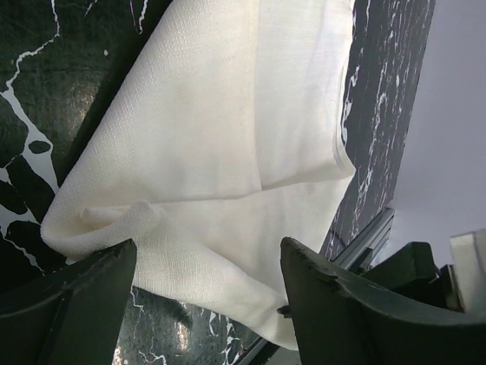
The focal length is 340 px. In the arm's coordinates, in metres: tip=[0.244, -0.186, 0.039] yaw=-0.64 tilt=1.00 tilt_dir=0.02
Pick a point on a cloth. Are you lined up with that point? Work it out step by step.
Cloth: pixel (214, 158)
Spot straight below the gripper: (171, 232)
Offset right in the picture ≈ 0.043 m
Offset up in the picture ≈ 0.028 m
Picture right, in the arm's axes = (cos(yaw), sin(yaw)) = (cos(-0.64), sin(-0.64)) = (0.802, -0.597)
Picture up, in the arm's axes = (-sin(yaw), cos(yaw)) = (0.597, 0.802)
Move = offset right * picture right + offset up * picture up = 0.043 * (0.802, -0.597) + 0.028 * (0.597, 0.802) = (0.051, -0.003) m
Goal = tip + move = (0.244, -0.186) + (0.051, -0.003) = (0.295, -0.189) m
Distance to move = sqrt(0.051^2 + (-0.003)^2) = 0.051 m
Lined up (within 0.02 m)? 0.051 >= 0.02, so no
